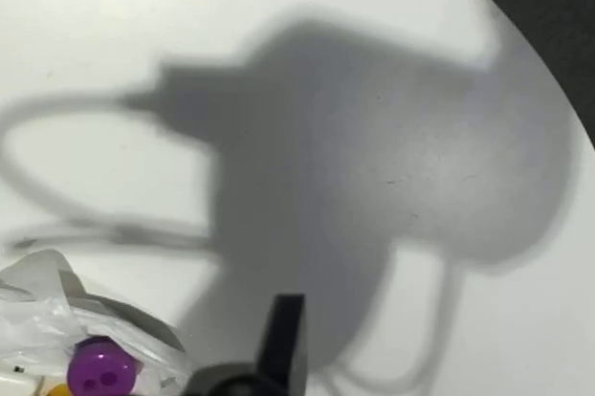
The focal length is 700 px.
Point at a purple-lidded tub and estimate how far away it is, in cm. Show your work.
Location: (103, 368)
Edge pixels: (67, 372), (138, 361)
Size in the image = sqrt((138 - 67)^2 + (372 - 361)^2) = 72 px
Physical size ≈ 4.7 cm
Depth = focal length * physical size / size in the image = 700 * 4.7 / 72 = 45.7 cm
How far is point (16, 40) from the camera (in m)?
0.45
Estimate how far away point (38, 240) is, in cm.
49.7
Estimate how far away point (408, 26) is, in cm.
51.1
